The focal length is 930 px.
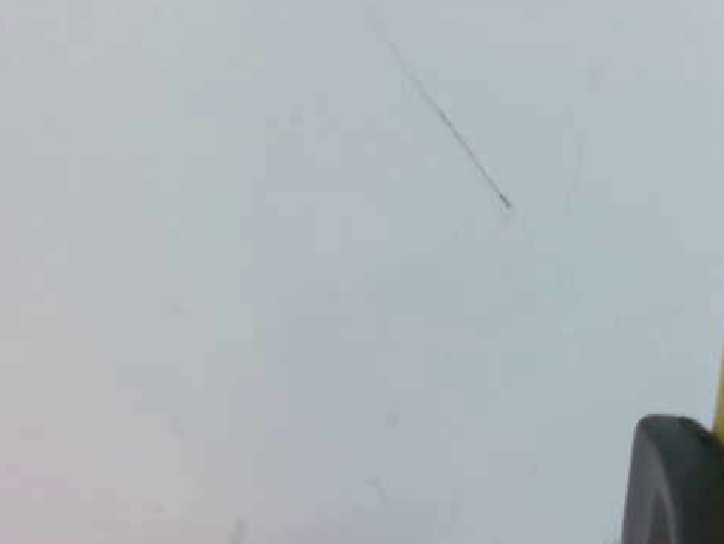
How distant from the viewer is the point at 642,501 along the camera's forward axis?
10.7 centimetres

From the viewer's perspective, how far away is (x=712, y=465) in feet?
0.32

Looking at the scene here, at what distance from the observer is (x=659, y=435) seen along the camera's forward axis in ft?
0.34

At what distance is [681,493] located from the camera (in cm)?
9.1
